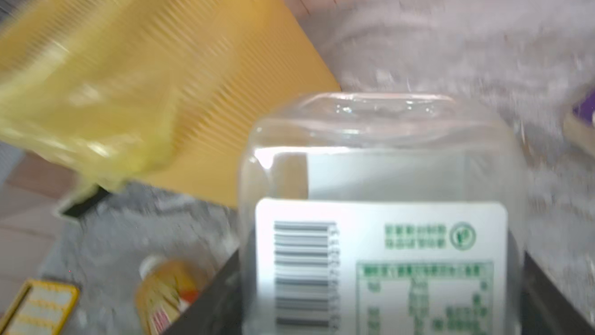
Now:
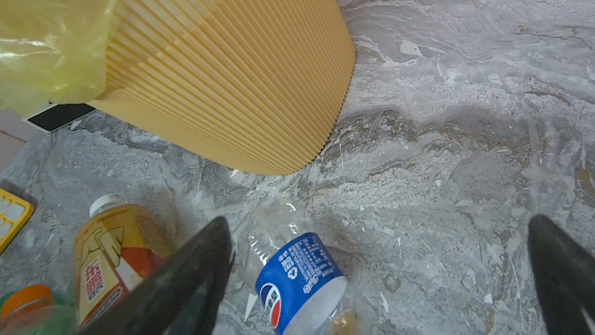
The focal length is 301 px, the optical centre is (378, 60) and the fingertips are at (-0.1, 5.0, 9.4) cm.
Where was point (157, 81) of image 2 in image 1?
[197, 146]
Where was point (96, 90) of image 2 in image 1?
[163, 161]
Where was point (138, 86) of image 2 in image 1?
[185, 153]
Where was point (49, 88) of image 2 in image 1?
[132, 168]
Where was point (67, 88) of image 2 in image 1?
[143, 164]
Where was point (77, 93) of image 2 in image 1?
[151, 166]
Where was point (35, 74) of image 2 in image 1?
[125, 158]
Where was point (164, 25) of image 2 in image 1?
[200, 104]
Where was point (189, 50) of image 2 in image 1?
[217, 117]
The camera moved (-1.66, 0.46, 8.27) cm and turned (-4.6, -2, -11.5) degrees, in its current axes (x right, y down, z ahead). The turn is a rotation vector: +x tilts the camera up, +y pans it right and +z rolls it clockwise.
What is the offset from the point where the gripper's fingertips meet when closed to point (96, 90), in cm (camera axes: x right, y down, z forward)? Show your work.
Match in image 1: (163, 161)
Lens distortion: small
Without the rotation = (163, 161) rotated by (4.6, 2, 11.5) degrees = (169, 91)
Parallax in x = 169 - 96 = 73 px
Pixels from centre = 169 - 378 = -209 px
Depth = (focal length * move right - pixels from centre * move ahead) / parallax = (301 * (-1.66) - (-209) * 8.27) / 73 = (-499.66 - (-1728.43)) / 73 = 1228.77 / 73 = 16.8 cm
Right of the camera = (x - centre x) * depth / focal length = (96 - 378) * 16.8 / 301 = -15.7 cm
Down from the camera = (y - centre y) * depth / focal length = (90 - 60) * 16.8 / 301 = 1.7 cm
Offset = (right, down, depth) - fingertips = (-15.7, 1.7, 16.8) - (-0.1, 5.0, 9.4) = (-15.6, -3.3, 7.4) cm
Between the fingers? no
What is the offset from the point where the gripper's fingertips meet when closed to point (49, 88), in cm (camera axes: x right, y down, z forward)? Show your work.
Match in image 1: (132, 168)
Lens distortion: small
Without the rotation = (132, 168) rotated by (4.6, 2, 11.5) degrees = (140, 92)
Parallax in x = 140 - 49 = 91 px
Pixels from centre = 140 - 378 = -238 px
Depth = (focal length * move right - pixels from centre * move ahead) / parallax = (301 * (-1.66) - (-238) * 8.27) / 91 = (-499.66 - (-1968.26)) / 91 = 1468.6 / 91 = 16.1 cm
Right of the camera = (x - centre x) * depth / focal length = (49 - 378) * 16.1 / 301 = -17.6 cm
Down from the camera = (y - centre y) * depth / focal length = (88 - 60) * 16.1 / 301 = 1.5 cm
Offset = (right, down, depth) - fingertips = (-17.6, 1.5, 16.1) - (-0.1, 5.0, 9.4) = (-17.5, -3.5, 6.7) cm
Between the fingers? no
